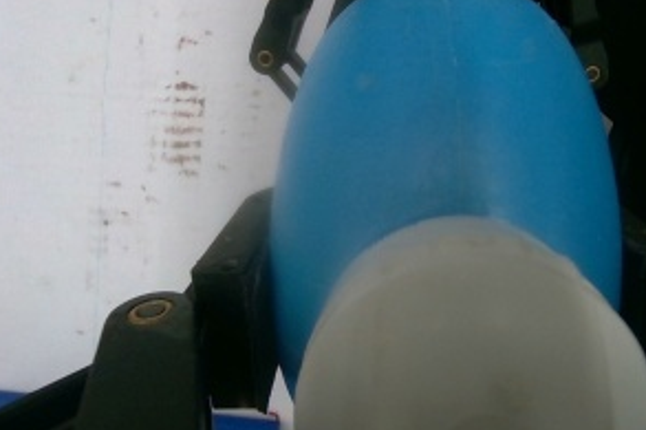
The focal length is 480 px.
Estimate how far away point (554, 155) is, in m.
0.07
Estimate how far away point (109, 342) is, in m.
0.06
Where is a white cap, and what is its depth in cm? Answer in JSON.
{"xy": [475, 356], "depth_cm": 5.1}
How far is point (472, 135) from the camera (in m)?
0.07
